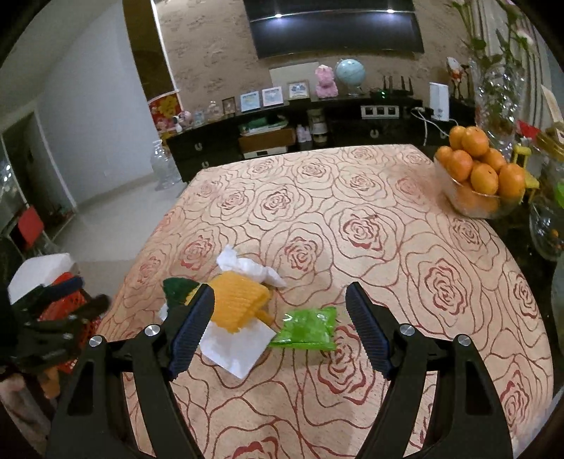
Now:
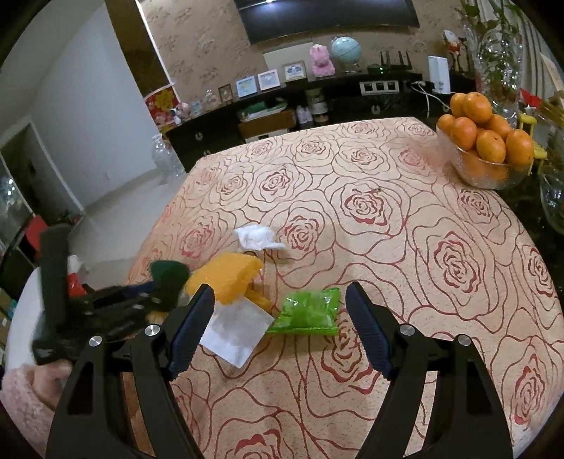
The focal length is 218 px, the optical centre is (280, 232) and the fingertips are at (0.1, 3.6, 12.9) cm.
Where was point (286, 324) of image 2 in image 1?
[286, 338]
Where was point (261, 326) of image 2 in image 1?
[262, 338]
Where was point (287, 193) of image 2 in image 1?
[288, 213]
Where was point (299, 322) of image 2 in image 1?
[299, 337]
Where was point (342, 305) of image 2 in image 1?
[338, 323]
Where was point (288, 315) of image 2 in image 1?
[288, 330]
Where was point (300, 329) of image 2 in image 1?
[299, 344]
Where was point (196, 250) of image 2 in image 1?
[196, 262]
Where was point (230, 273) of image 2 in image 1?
[232, 284]
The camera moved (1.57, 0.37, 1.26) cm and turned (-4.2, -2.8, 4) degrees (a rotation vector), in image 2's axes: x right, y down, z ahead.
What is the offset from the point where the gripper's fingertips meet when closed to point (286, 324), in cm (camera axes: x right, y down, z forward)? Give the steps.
In image 1: (286, 338)
Lens distortion: small
Without the rotation = (286, 338) rotated by (4.2, 2.8, -4) degrees = (303, 318)
Disparity in x = 303 − 286 = 17 px
Pixels from centre = 303 − 280 = 23 px
Depth = (focal length × move right − pixels from centre × move ahead) / disparity = (218 × 1.57 − 23 × 1.26) / 17 = (342.26 − 28.98) / 17 = 313.28 / 17 = 18.4 cm
Right of the camera ≈ 0.5 cm
Down from the camera ≈ 8.3 cm
From the fingertips = (right, down, depth) − fingertips = (0.5, 8.3, 18.4) − (0.1, 3.6, 12.9) = (0.4, 4.7, 5.5) cm
Is that point where the fingertips would close? no
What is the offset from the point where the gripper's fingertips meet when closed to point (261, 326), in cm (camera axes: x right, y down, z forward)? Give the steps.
In image 1: (262, 338)
Lens distortion: small
Without the rotation = (262, 338) rotated by (4.2, 2.8, -4) degrees = (280, 319)
Disparity in x = 280 − 261 = 19 px
Pixels from centre = 280 − 280 = 0 px
Depth = (focal length × move right − pixels from centre × move ahead) / disparity = (218 × 1.57 − 0 × 1.26) / 19 = (342.26 − 0) / 19 = 342.26 / 19 = 18.0 cm
Right of the camera ≈ -1.6 cm
Down from the camera ≈ 8.3 cm
From the fingertips = (right, down, depth) − fingertips = (-1.6, 8.3, 18.0) − (0.1, 3.6, 12.9) = (-1.7, 4.7, 5.1) cm
Is that point where the fingertips would close? no
